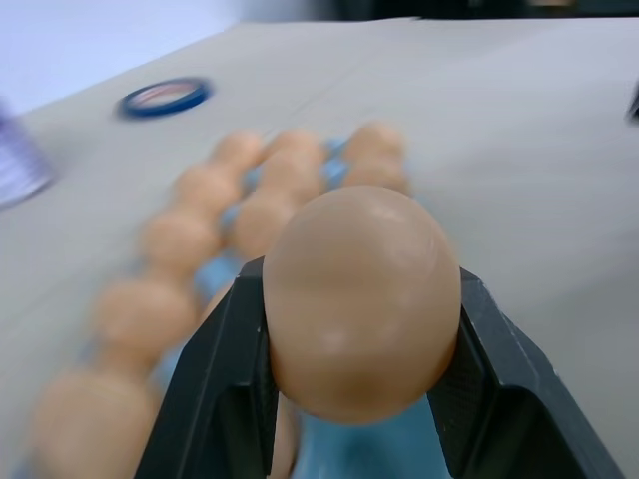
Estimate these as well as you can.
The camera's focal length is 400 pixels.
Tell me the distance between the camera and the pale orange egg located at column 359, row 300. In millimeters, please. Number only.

65

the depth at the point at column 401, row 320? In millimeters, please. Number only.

65

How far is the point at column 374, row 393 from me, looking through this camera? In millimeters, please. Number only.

66

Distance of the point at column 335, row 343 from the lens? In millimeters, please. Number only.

65

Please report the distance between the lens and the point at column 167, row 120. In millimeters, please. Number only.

450

